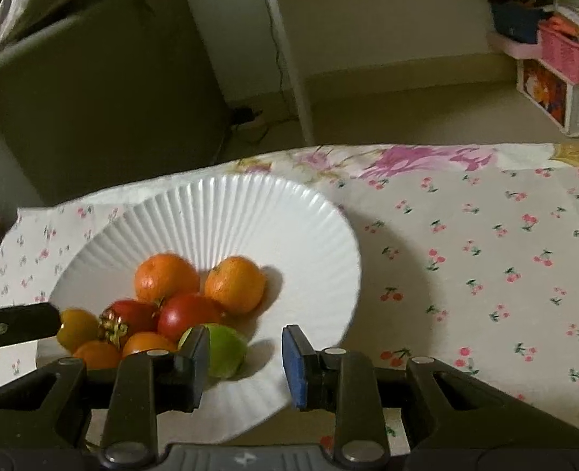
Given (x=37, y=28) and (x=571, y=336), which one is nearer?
(x=571, y=336)

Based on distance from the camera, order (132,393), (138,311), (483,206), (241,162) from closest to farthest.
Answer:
(132,393)
(138,311)
(483,206)
(241,162)

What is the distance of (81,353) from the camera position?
18.4cm

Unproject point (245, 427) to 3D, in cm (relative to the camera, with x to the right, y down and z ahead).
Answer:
(-1.7, 8.0, 15.4)

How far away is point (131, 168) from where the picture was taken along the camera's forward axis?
582 millimetres

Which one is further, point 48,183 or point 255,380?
point 48,183

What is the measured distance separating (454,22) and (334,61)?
40.3 cm

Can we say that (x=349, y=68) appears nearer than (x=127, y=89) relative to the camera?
No

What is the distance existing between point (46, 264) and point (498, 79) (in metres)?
1.32

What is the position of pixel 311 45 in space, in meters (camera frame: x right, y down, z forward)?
(0.075, -0.561, 1.097)

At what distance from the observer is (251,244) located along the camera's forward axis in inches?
10.74

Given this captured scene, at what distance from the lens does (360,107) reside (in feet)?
3.73

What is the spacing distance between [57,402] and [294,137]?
1044 mm

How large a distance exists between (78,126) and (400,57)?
3.228ft

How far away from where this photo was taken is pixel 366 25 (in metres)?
1.05

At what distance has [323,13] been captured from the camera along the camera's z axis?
1.02 m

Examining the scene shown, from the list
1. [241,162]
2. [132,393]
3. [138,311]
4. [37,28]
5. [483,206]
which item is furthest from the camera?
[37,28]

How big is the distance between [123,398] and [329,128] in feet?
3.53

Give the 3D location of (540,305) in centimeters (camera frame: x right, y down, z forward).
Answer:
(15.7, 4.1, 21.0)

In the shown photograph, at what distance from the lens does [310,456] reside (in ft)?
0.19

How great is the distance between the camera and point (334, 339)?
0.18 m

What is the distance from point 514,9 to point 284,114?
75.8cm

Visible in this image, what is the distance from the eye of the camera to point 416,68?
1.13m
